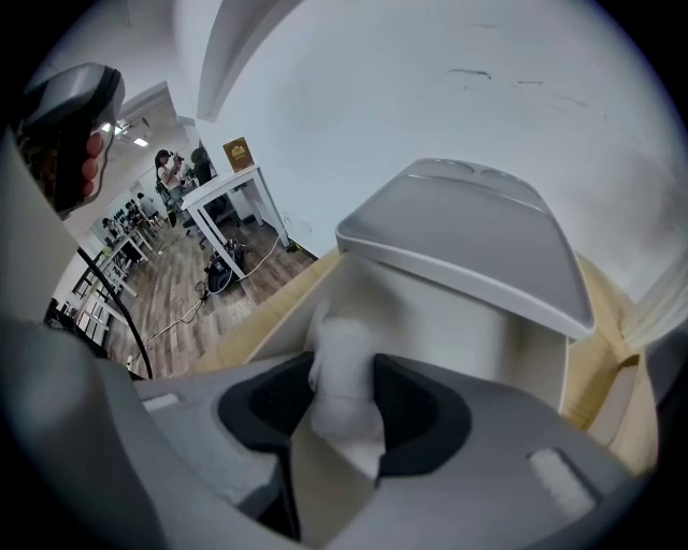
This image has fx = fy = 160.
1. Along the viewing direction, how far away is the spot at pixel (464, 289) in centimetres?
8.3 cm
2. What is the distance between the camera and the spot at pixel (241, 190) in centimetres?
153.6 cm
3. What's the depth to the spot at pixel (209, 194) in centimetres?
78.7 cm
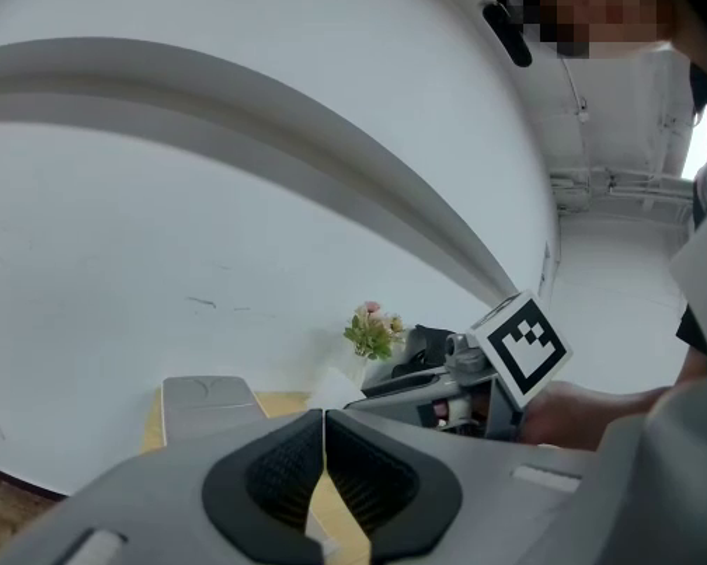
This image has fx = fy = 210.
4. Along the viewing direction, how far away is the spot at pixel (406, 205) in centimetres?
81.6 cm
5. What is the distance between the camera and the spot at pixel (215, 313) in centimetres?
47.5 cm
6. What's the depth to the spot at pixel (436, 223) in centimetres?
89.2 cm
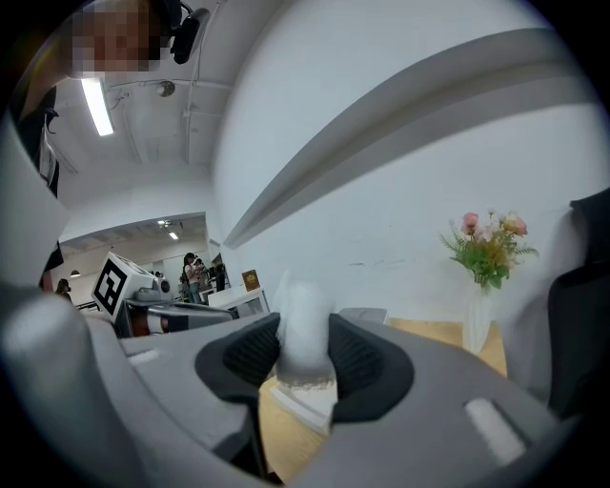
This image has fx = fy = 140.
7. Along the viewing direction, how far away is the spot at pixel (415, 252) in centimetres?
42.9 cm
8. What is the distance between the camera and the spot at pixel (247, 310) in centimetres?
207.6 cm
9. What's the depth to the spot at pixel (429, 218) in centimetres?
37.7 cm
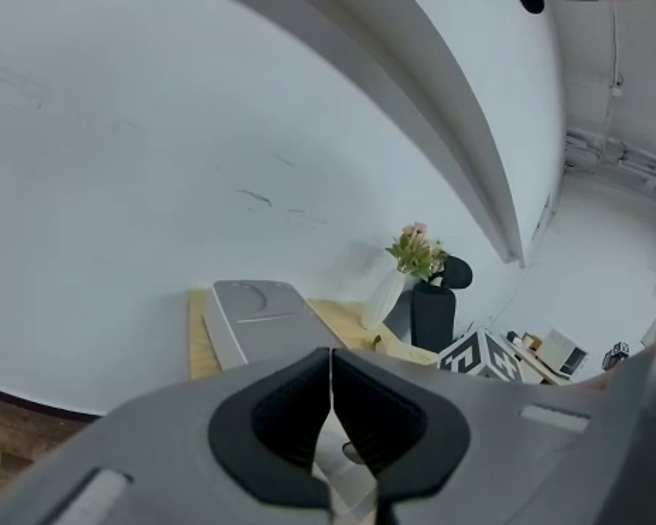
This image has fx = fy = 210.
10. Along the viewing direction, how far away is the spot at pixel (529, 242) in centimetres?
179.9 cm
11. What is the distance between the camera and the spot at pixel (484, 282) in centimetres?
182.1 cm
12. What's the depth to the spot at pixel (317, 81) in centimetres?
38.5 cm
